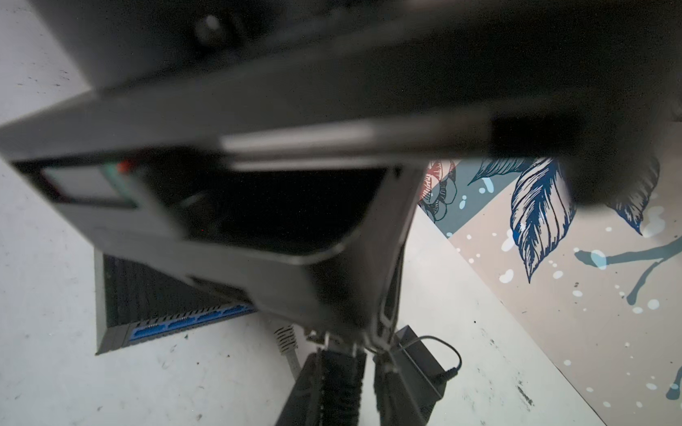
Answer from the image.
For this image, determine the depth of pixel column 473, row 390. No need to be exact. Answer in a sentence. In camera coordinates, pixel column 473, row 390 has a depth of 28 centimeters.
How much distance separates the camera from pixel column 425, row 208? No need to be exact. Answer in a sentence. The range from the camera to pixel column 425, row 208 is 54 centimeters.
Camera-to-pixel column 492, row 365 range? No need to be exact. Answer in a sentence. Pixel column 492, row 365 has a depth from the camera of 34 centimeters.
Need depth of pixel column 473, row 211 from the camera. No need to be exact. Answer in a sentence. Pixel column 473, row 211 has a depth from the camera of 50 centimeters.
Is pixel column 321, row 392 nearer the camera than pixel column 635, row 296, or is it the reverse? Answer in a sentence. From the camera's viewpoint, the closer of pixel column 321, row 392 and pixel column 635, row 296 is pixel column 321, row 392.
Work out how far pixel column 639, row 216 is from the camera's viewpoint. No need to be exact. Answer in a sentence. Looking through the camera, pixel column 639, row 216 is about 39 centimeters away.
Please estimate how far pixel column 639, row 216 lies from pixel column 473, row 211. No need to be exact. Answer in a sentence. The straight-line distance between pixel column 639, row 216 and pixel column 473, row 211 is 22 centimeters.
